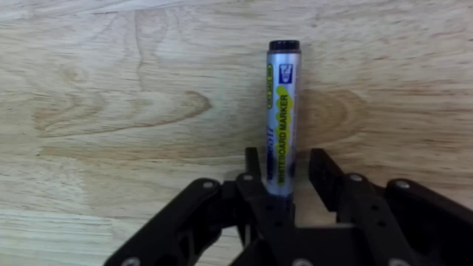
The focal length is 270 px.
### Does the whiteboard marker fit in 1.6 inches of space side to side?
Yes

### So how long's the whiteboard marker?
3.5 inches

